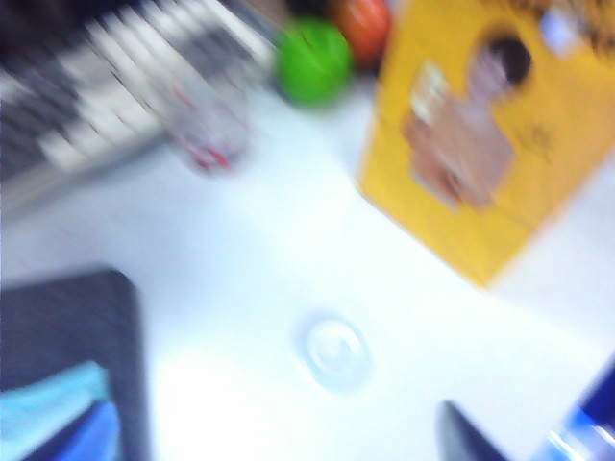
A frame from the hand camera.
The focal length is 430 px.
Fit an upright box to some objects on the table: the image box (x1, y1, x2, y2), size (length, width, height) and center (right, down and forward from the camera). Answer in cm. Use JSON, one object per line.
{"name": "clear plastic cup", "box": [157, 72, 250, 170], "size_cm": [9.9, 7.6, 6.9], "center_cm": [-9.7, -11.2, 41.6]}

